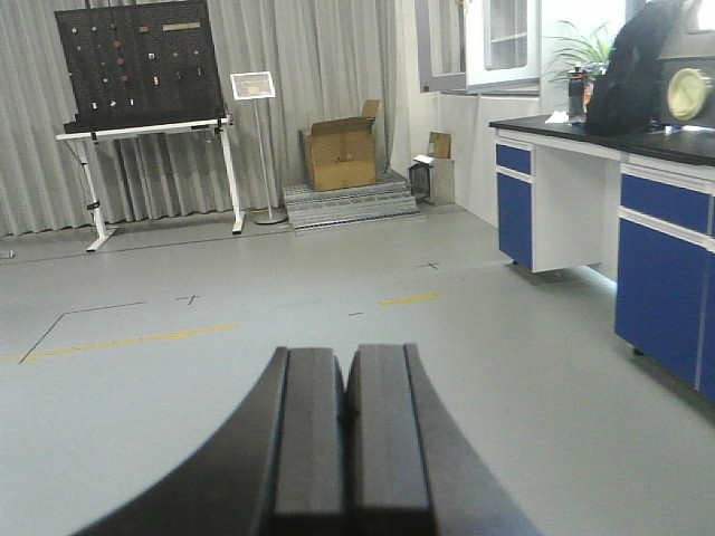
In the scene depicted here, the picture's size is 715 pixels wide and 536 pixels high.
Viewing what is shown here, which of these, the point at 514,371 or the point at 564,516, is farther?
the point at 514,371

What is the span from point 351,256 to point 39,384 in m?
1.758

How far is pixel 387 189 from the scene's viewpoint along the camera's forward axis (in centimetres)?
426.3

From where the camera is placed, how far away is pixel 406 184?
4.291 metres

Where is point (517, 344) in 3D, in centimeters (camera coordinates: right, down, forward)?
(65.4, 38.4, 210.5)

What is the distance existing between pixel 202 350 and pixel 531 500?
1.398m

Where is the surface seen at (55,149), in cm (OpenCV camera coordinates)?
(-230.5, -75.1, 442.0)

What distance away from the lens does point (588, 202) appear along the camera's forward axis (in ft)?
8.176

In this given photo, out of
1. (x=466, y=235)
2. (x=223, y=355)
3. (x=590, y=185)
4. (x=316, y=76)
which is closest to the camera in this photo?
(x=223, y=355)

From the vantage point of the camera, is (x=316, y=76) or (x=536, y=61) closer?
(x=536, y=61)

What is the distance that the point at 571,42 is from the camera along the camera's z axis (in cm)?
269.0

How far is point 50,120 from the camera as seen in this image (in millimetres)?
4363

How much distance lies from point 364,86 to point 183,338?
2946 mm

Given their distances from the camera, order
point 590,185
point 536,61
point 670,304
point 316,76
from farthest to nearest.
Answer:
1. point 316,76
2. point 536,61
3. point 590,185
4. point 670,304

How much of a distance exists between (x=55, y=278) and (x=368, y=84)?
2.781 meters

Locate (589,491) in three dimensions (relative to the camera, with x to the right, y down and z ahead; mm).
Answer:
(597, 609, 1364)

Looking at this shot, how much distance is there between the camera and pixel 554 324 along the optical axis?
7.329 feet

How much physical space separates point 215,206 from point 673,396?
374.0cm

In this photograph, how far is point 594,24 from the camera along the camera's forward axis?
8.717 feet

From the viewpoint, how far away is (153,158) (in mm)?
4499

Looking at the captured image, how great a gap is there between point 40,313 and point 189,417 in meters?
1.517

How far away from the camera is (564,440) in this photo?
1.552m

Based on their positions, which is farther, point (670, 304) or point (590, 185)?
point (590, 185)
